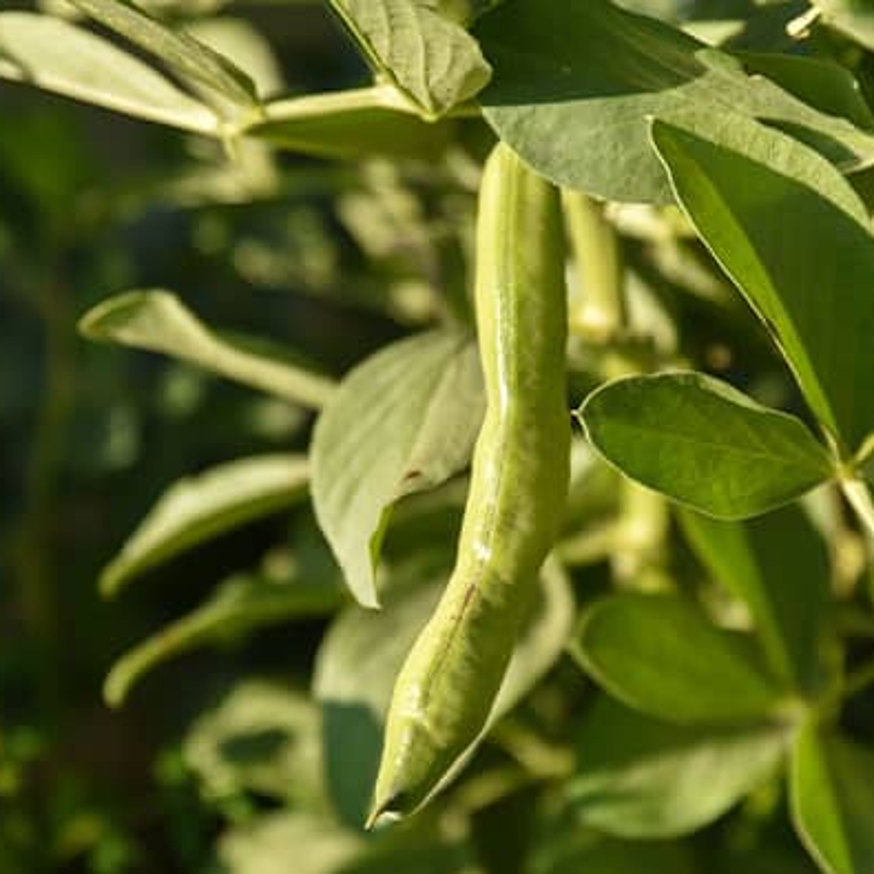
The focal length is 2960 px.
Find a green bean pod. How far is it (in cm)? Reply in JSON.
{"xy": [498, 492], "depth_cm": 58.1}
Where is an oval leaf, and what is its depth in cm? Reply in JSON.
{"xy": [791, 253], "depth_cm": 59.2}
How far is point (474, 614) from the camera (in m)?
0.572
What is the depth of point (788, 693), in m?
0.726
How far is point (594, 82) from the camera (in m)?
0.592
